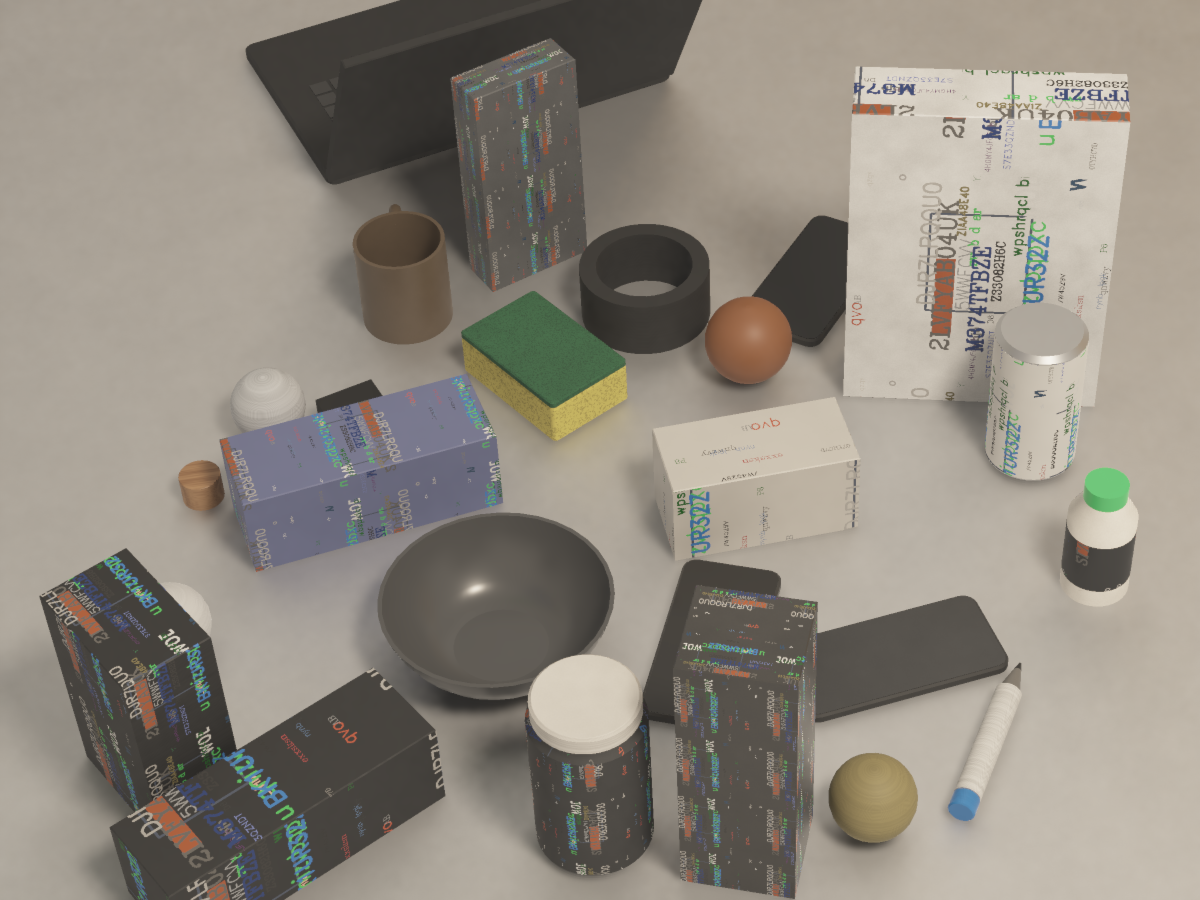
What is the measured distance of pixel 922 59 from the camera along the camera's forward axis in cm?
219.9

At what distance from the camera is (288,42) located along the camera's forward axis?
224.2 centimetres

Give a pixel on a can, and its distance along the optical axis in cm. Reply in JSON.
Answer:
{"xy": [1036, 391], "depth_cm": 174.6}

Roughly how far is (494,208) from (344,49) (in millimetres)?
368

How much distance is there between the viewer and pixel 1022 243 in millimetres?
1765

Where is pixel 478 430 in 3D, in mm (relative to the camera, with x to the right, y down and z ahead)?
(-87, -14, 1777)

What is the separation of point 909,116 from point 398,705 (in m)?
0.532

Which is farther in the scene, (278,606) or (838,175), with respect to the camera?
(838,175)

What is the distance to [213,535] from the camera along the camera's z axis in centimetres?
181.0

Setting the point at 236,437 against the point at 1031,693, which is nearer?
the point at 1031,693

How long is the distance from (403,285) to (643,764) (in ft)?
1.753

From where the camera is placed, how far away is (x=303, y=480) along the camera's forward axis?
174.8cm

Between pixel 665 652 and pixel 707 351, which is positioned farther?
pixel 707 351

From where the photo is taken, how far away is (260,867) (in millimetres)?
1536

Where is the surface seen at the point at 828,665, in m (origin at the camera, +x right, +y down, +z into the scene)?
(0.155, 0.147, 1.682)

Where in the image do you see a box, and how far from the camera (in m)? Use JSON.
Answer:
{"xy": [745, 739], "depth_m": 1.456}

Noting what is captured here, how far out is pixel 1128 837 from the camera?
157.7cm

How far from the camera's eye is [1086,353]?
174.7 centimetres

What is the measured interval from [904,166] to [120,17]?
89.9cm
